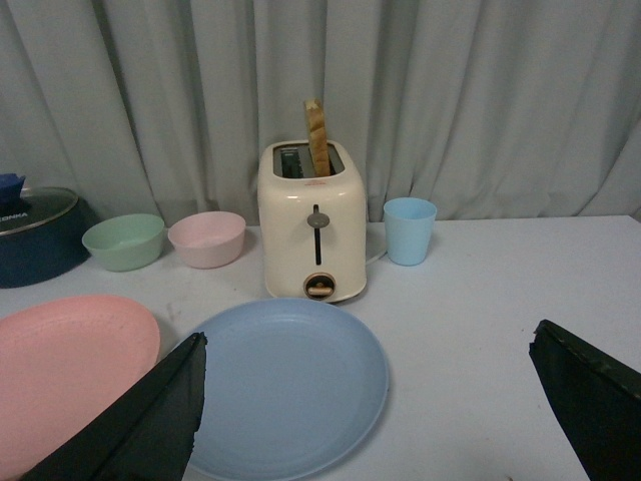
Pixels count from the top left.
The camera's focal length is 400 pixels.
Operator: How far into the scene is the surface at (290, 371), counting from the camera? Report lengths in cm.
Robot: 42.0 cm
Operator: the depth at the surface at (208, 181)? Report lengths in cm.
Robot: 65.9 cm
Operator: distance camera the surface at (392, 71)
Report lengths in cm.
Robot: 57.6 cm
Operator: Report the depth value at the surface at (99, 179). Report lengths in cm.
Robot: 64.1 cm
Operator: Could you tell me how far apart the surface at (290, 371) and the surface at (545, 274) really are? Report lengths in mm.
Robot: 400 mm
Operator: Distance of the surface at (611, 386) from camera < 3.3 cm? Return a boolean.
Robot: false
